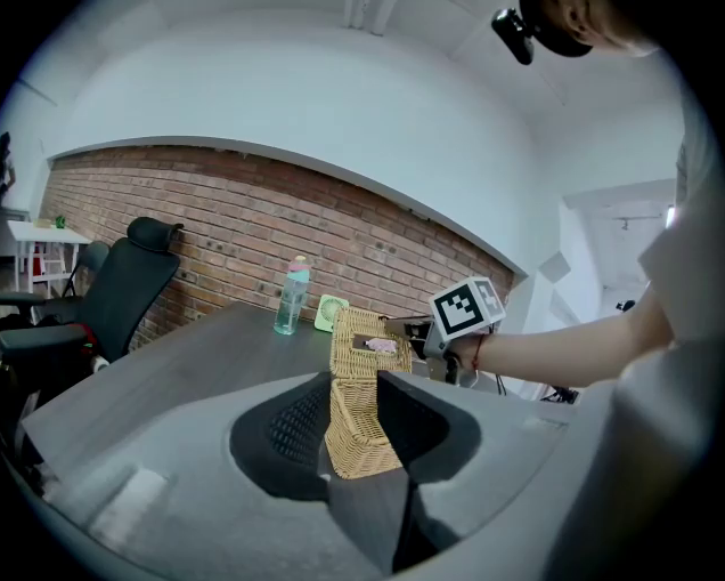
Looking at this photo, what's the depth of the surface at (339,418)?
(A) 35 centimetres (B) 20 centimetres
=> (B) 20 centimetres
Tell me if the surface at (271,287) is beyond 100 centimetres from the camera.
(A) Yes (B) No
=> (B) No
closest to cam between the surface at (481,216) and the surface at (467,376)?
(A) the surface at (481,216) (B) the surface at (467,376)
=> (B) the surface at (467,376)
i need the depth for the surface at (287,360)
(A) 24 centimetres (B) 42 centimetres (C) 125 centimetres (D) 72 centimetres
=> (B) 42 centimetres
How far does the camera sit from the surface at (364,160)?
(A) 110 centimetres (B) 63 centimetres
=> (B) 63 centimetres
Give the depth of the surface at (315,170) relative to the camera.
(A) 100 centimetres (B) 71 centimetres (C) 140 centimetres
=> (B) 71 centimetres
